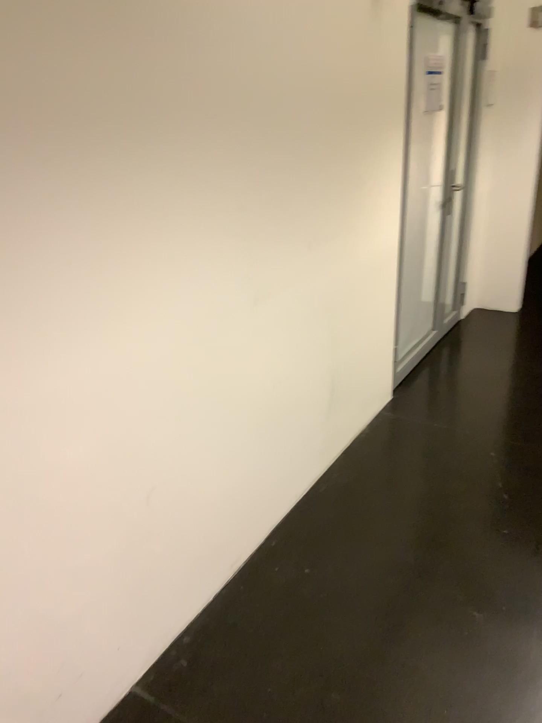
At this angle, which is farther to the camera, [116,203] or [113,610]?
[113,610]

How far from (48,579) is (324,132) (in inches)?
69.4

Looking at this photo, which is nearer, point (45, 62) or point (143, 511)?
point (45, 62)

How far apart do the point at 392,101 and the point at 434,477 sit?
1755 mm

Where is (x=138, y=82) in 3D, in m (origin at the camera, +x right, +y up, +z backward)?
(-0.31, 0.63, -1.40)

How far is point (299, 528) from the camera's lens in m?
2.41

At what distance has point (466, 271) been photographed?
4684 millimetres

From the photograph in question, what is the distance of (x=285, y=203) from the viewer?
210cm

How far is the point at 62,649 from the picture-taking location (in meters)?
1.49

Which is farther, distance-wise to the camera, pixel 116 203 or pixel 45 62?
pixel 116 203

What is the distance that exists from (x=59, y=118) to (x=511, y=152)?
12.7 feet

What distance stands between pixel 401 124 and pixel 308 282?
1202 mm

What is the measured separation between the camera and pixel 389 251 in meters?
3.12

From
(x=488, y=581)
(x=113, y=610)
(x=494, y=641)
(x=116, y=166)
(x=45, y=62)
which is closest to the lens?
(x=45, y=62)

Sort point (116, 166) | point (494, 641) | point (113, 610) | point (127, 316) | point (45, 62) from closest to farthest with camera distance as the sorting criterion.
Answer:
point (45, 62), point (116, 166), point (127, 316), point (113, 610), point (494, 641)

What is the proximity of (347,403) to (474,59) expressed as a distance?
2764mm

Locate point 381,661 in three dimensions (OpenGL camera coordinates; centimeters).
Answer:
(34, -93, -182)

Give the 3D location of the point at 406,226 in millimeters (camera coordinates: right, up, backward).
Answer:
(785, 733, -3455)

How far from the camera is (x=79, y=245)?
1334mm

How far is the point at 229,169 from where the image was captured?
178 cm

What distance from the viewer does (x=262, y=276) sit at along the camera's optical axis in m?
2.06

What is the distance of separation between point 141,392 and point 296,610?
3.15 ft

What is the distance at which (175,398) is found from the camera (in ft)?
5.70
